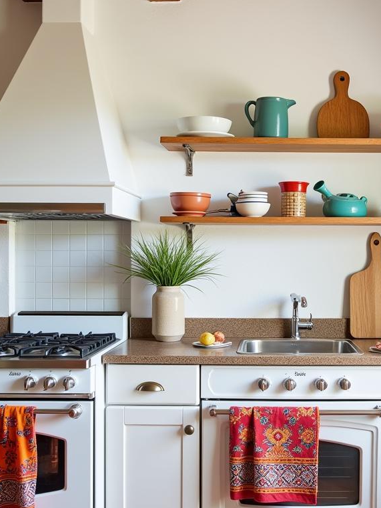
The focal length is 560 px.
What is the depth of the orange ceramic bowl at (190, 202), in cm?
250.6
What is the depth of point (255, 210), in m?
2.52
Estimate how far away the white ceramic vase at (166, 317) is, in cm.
252.0
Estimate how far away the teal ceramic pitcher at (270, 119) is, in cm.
253.5
